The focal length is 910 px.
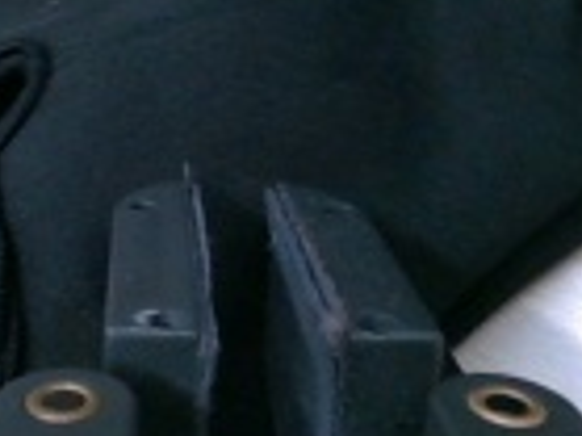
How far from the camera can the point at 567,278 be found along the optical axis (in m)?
0.126

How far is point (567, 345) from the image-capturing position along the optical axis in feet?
0.397

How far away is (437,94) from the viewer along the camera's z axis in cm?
10.1

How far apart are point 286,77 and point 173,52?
0.013 metres

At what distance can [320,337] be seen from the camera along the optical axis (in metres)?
0.074

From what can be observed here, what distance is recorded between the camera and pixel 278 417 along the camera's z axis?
9.0 centimetres

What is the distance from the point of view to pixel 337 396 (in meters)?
0.072

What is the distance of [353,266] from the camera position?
0.265 ft

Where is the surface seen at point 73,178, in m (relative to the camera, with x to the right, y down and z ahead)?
(-0.024, -0.004, 0.099)

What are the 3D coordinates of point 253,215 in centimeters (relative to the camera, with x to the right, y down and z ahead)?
(-0.4, 0.0, 9.8)

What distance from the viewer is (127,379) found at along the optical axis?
2.73 inches

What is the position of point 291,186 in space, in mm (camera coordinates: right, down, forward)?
(0, -3, 96)

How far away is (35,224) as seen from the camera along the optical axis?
0.320ft
